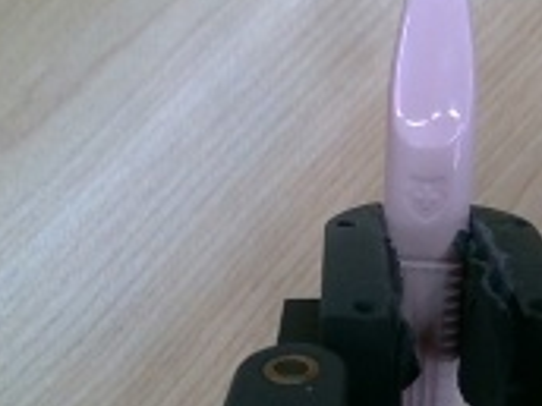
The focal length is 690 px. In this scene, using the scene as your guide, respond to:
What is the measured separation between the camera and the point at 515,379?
7.6 centimetres

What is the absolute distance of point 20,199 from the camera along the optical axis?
6.38 inches

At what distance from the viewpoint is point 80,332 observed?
0.160 metres

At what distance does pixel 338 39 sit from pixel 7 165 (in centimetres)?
8.0

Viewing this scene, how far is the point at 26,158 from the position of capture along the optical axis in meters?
0.163

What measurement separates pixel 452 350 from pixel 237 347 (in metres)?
0.066

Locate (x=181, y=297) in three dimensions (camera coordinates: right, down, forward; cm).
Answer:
(-2.0, 2.2, 16.0)

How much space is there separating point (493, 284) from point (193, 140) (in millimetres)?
92

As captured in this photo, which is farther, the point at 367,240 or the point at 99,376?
the point at 99,376

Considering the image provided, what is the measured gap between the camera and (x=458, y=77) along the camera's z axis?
0.098m

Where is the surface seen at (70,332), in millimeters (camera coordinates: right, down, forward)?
(-45, 30, 160)

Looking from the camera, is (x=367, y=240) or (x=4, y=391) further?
(x=4, y=391)

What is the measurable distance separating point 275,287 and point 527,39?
0.085 meters

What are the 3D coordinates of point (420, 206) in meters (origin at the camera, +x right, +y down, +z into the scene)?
(0.023, 0.001, 0.101)

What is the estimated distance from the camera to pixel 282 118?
16.2 centimetres

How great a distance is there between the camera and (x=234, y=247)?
0.160 metres

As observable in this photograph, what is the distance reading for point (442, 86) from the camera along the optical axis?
99 mm

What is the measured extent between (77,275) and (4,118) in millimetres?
39

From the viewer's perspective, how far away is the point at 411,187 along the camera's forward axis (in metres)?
0.101

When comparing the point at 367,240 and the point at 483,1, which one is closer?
the point at 367,240

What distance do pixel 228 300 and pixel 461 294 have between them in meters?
0.070
